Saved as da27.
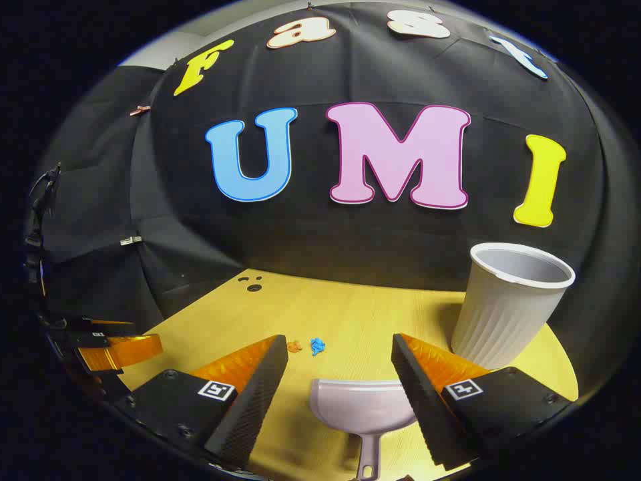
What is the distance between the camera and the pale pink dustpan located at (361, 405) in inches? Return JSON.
{"estimate_in": 9.8}
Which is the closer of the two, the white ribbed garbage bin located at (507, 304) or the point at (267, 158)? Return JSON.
{"estimate": "white ribbed garbage bin located at (507, 304)"}
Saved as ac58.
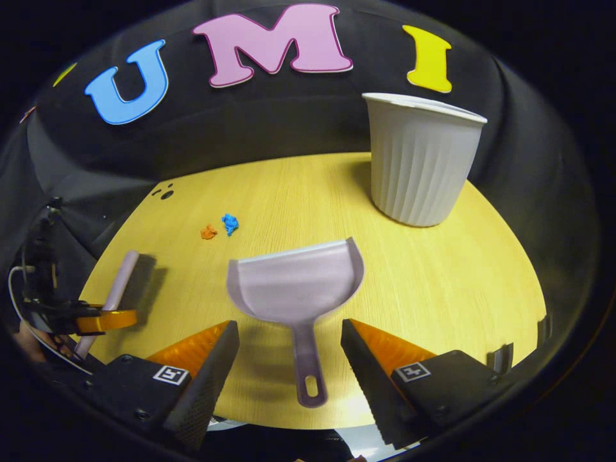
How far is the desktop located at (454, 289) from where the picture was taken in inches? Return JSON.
{"estimate_in": 9.9}
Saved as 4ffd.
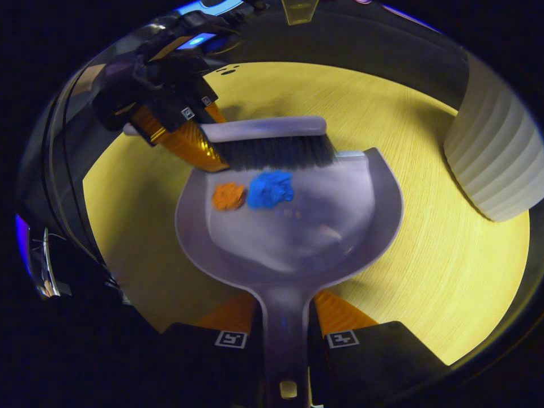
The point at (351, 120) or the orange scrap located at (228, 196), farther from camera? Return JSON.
{"estimate": "point at (351, 120)"}
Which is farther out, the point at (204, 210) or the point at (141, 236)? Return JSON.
{"estimate": "point at (141, 236)"}
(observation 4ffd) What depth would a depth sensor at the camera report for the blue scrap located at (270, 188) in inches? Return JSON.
{"estimate_in": 7.1}
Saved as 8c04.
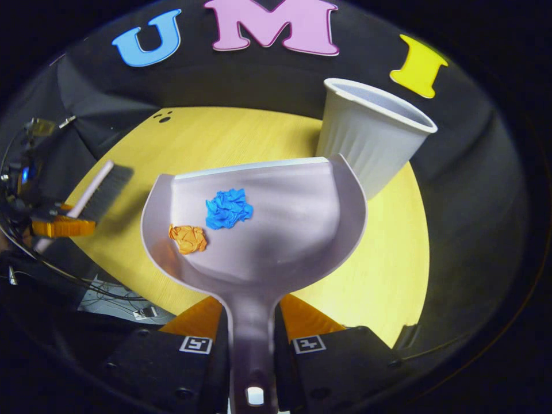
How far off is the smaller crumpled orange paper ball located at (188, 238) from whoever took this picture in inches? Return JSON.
{"estimate_in": 6.4}
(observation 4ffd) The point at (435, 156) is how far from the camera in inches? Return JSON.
{"estimate_in": 7.3}
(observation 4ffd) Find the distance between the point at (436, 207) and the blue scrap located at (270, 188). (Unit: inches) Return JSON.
{"estimate_in": 8.3}
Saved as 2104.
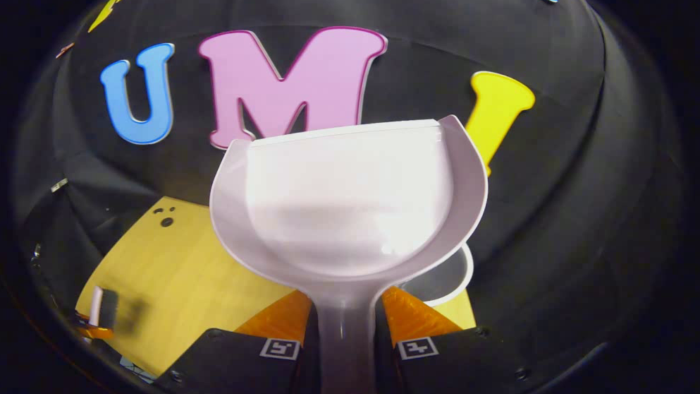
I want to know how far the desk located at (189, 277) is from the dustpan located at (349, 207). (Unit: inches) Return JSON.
{"estimate_in": 20.8}
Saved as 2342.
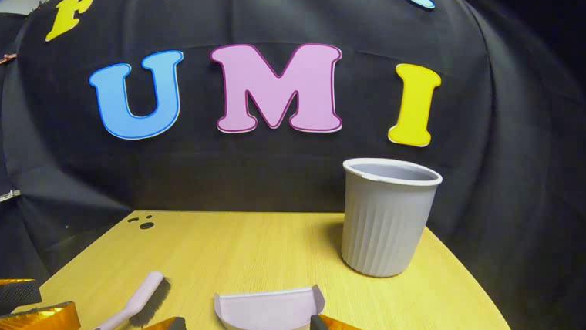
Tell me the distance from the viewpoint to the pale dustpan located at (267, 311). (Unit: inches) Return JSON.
{"estimate_in": 15.0}
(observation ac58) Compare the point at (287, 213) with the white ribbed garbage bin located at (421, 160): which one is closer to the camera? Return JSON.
{"estimate": "white ribbed garbage bin located at (421, 160)"}
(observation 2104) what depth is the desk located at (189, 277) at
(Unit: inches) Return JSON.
{"estimate_in": 16.9}
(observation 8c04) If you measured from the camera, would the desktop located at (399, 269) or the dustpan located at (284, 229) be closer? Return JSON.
{"estimate": "dustpan"}
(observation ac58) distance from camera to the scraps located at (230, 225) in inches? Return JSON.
{"estimate_in": 15.2}
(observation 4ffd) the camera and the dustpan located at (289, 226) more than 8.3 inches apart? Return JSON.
{"estimate": false}
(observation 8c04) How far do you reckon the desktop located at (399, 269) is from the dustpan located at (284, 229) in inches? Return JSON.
{"estimate_in": 12.0}
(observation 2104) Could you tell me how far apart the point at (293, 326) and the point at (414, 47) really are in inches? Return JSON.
{"estimate_in": 13.1}
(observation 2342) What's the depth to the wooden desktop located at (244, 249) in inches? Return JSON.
{"estimate_in": 23.8}
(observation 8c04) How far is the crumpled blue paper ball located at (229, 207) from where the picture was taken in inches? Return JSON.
{"estimate_in": 6.9}
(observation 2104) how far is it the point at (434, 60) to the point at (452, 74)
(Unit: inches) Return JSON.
{"estimate_in": 1.3}
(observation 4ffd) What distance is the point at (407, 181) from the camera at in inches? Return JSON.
{"estimate_in": 7.3}
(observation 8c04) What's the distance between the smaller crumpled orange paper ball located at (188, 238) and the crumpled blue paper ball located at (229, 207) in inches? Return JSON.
{"estimate_in": 2.1}
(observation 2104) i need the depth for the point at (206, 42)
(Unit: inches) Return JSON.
{"estimate_in": 8.3}
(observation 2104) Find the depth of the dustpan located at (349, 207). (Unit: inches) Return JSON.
{"estimate_in": 6.7}
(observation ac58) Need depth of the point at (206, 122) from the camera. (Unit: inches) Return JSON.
{"estimate_in": 18.5}
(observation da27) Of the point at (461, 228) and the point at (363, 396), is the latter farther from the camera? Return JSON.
{"estimate": false}
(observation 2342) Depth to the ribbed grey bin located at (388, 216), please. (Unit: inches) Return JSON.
{"estimate_in": 17.8}
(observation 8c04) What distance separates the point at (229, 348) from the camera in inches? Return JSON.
{"estimate_in": 2.6}
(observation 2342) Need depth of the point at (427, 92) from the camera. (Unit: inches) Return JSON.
{"estimate_in": 26.5}
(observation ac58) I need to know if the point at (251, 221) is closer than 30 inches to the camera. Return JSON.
{"estimate": true}
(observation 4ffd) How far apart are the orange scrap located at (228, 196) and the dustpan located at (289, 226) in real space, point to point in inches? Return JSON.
{"estimate_in": 2.9}
